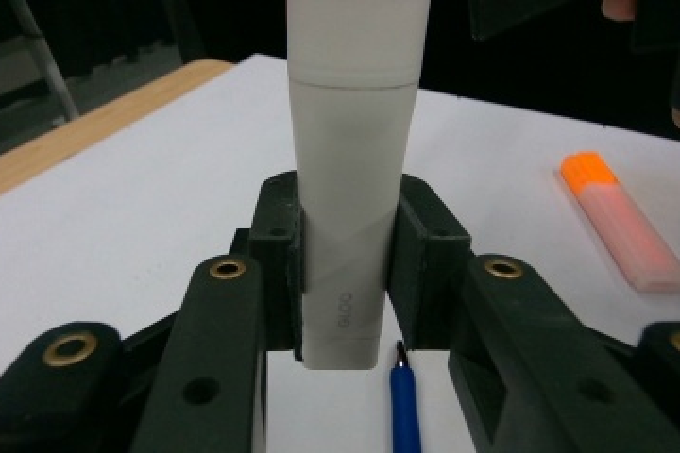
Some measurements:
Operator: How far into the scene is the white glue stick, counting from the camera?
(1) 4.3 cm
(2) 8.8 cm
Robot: (2)
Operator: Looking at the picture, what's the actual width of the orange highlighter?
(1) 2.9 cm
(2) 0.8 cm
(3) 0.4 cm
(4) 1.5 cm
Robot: (1)
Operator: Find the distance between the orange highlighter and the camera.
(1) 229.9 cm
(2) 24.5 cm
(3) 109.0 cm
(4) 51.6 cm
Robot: (2)
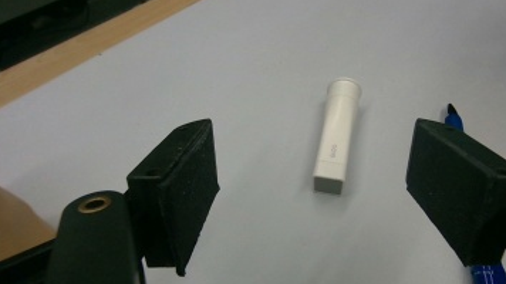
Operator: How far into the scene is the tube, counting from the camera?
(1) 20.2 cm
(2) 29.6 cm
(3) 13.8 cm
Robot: (1)
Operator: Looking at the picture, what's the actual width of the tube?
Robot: 1.9 cm
